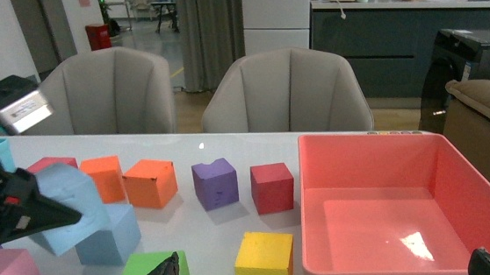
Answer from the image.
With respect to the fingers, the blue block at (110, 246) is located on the left.
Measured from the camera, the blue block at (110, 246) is forty-five centimetres away.
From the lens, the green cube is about thirty-eight centimetres away.
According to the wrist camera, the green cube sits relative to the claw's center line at twenty centimetres down.
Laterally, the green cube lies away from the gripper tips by sixteen centimetres to the left.
